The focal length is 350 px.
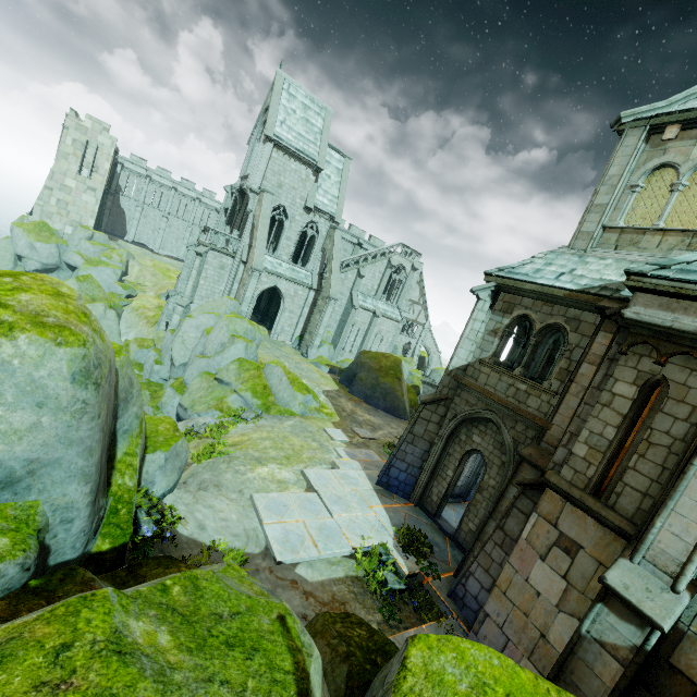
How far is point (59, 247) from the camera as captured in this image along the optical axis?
128 ft

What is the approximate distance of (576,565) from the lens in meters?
6.51

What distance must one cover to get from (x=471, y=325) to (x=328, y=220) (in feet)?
79.4

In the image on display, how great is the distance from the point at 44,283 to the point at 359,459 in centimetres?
1272

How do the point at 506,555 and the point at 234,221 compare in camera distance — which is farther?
the point at 234,221

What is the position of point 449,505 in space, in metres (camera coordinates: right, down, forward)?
(3.90, 6.10, 13.50)

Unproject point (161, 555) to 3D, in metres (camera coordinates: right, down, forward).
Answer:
(-2.34, 2.60, 4.38)

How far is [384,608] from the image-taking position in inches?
316

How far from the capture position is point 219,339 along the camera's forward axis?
70.7 feet

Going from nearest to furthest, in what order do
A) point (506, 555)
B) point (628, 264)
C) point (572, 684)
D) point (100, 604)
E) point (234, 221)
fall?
point (100, 604) < point (572, 684) < point (506, 555) < point (628, 264) < point (234, 221)

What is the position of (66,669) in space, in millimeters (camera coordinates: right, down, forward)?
(-1246, 1420, 1543)

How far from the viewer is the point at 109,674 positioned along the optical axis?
1.61m

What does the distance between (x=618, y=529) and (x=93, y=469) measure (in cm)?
805

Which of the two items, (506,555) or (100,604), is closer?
(100,604)

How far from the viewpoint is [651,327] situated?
633 cm

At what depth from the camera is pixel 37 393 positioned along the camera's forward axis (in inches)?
127

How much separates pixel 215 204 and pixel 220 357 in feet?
160

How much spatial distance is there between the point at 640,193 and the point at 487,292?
4.92 metres

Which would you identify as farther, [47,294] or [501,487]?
[501,487]

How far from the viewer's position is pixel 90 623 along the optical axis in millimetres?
1753

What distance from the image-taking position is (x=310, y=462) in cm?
1309

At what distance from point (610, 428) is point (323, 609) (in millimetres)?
6852

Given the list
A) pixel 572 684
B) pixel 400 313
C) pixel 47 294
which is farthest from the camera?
pixel 400 313
